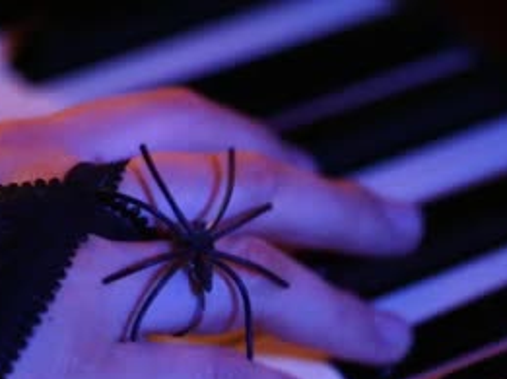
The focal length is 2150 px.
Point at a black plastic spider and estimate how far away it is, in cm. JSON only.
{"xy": [195, 253], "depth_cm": 50.4}
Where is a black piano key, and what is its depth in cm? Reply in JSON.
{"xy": [488, 218], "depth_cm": 55.2}
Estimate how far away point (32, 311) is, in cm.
48.1
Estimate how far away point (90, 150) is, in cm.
53.6
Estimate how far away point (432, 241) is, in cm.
54.9
